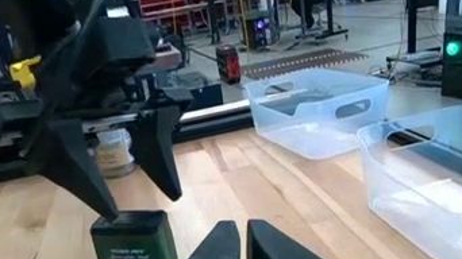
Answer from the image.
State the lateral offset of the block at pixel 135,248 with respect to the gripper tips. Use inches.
left 2.2 in
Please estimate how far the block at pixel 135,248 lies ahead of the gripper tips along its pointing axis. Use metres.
0.189 m
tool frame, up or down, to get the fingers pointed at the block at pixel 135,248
down
